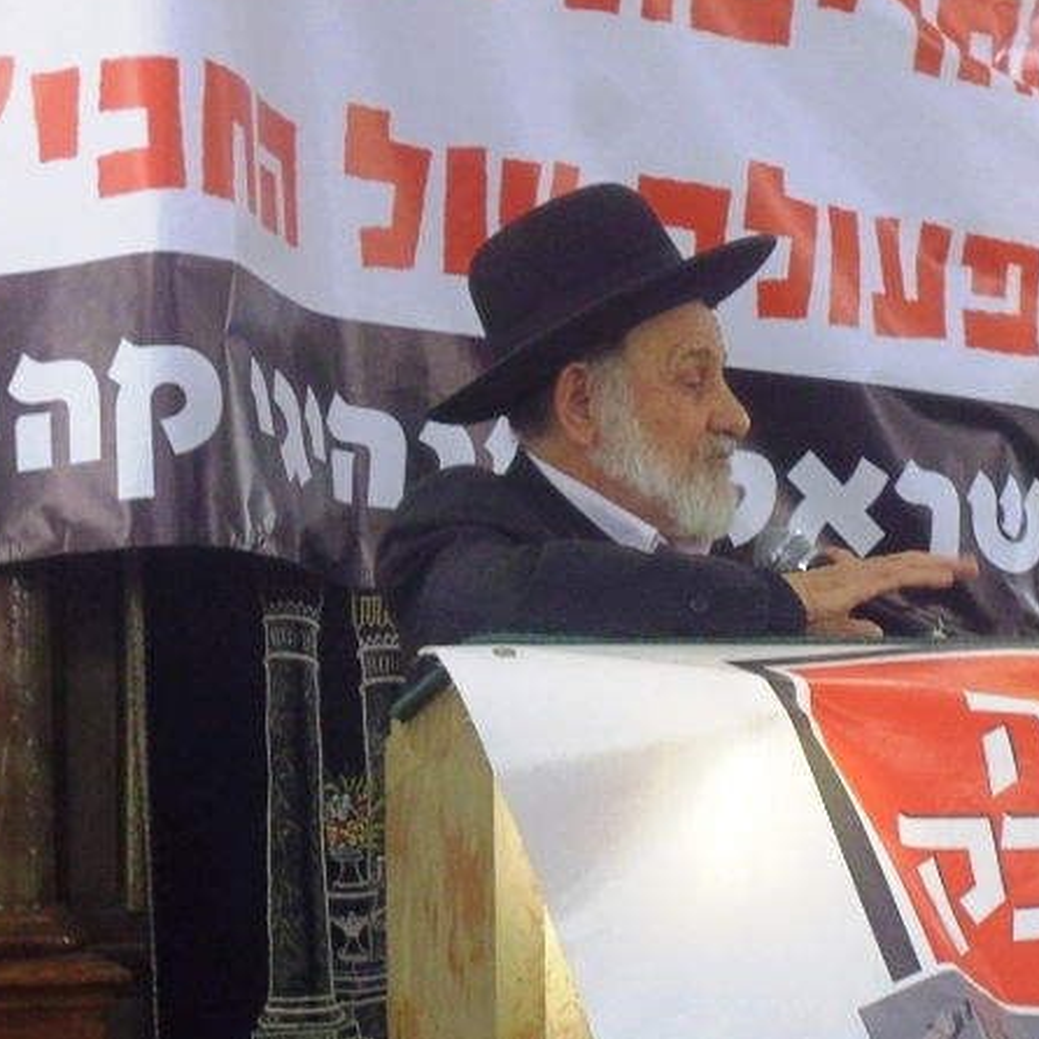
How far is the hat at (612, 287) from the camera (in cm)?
280.0
